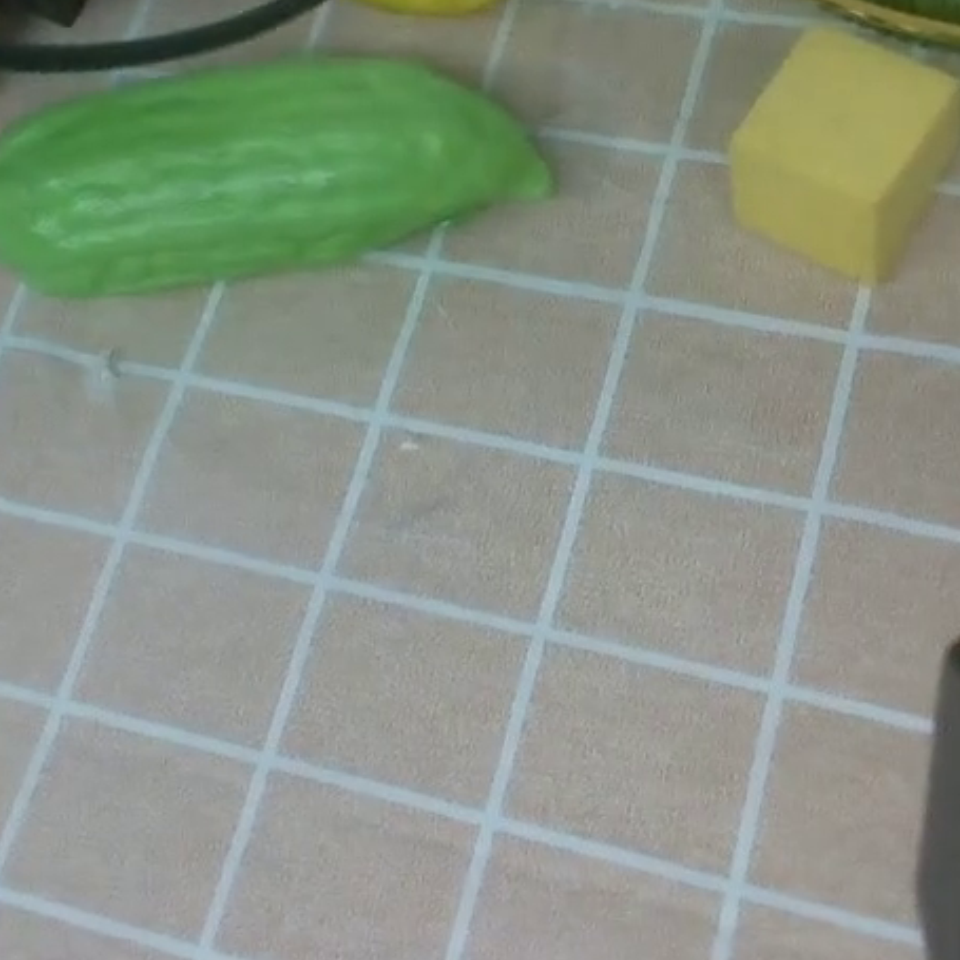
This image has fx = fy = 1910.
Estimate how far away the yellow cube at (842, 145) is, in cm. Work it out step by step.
Physical size ~ 4.6 cm
Endpoints: (791, 248), (890, 52)
Size in pixels = sqrt((890 - 791)**2 + (248 - 52)**2) = 220 px
Depth = focal length * physical size / size in pixels = 1910 * 4.6 / 220 = 39.9 cm
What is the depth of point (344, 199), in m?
0.411
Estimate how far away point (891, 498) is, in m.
0.391
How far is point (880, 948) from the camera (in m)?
0.353
